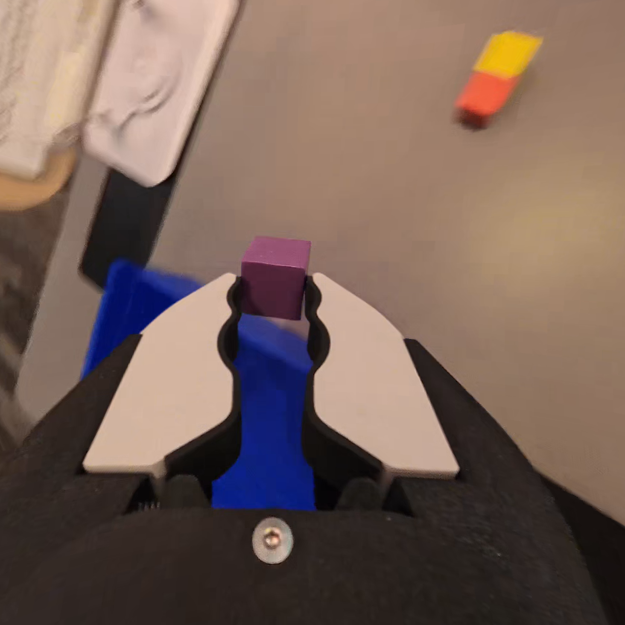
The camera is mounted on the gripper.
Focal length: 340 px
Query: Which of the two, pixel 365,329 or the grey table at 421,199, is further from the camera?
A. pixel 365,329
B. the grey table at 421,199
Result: B.
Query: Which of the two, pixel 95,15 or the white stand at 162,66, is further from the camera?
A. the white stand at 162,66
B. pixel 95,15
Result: A.
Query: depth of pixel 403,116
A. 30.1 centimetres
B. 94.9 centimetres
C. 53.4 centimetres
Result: A.
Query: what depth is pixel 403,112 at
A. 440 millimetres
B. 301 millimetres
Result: B.
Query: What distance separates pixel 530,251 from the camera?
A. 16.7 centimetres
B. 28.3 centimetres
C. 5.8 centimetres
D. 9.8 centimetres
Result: B.
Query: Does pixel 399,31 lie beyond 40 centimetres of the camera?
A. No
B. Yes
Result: A.
